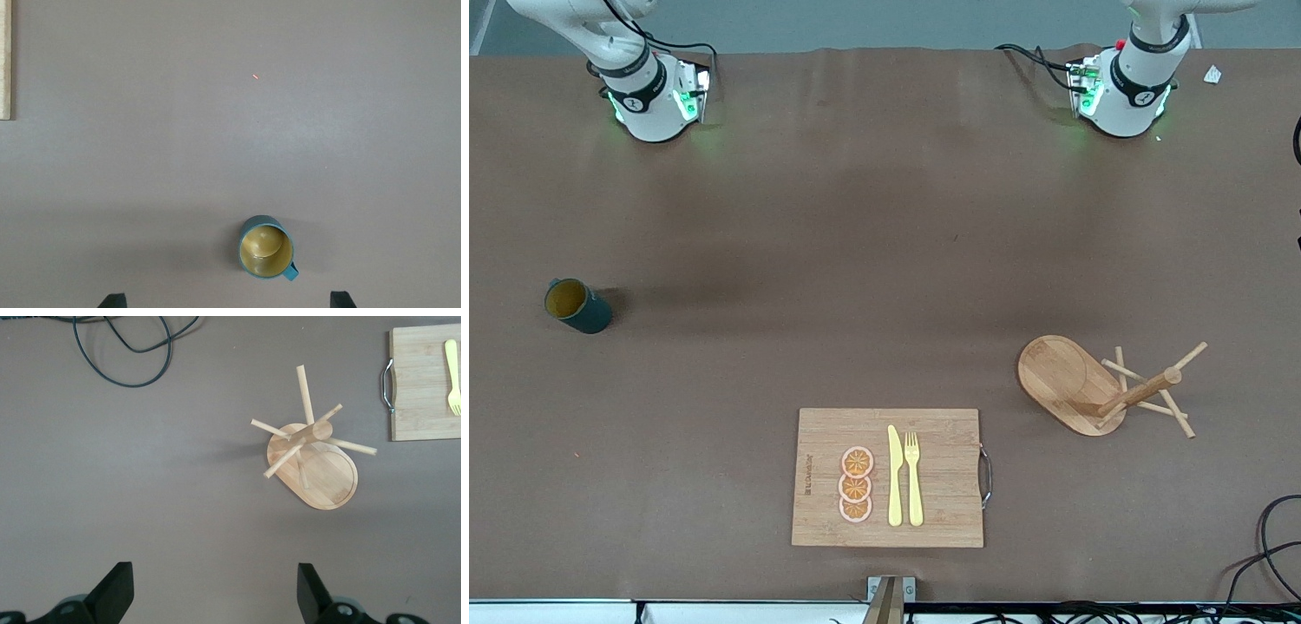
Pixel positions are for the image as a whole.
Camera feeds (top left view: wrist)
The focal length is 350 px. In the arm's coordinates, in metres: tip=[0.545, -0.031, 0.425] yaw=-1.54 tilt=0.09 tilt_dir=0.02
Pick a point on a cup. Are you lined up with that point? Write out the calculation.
Cup: at (265, 248)
Where the gripper would land: (243, 201)
Offset right in the image ≈ 0.037 m
Offset up in the image ≈ -0.081 m
Image right, in the arm's axes = (cos(yaw), sin(yaw)) = (cos(-1.54), sin(-1.54)) = (0.031, -1.000)
Image up, in the arm's axes = (-sin(yaw), cos(yaw)) = (1.000, 0.031)
Move = offset right × image right + offset up × image up = 0.037 × (0.031, -1.000) + (-0.081) × (1.000, 0.031) = (-0.080, -0.040) m
New position = tip + move = (0.545, -0.031) + (-0.080, -0.040) = (0.465, -0.071) m
Length of the move = √((-0.080)² + (-0.040)²) = 0.089 m
Lined up (within 0.02 m)? 0.089 ≥ 0.02, so no
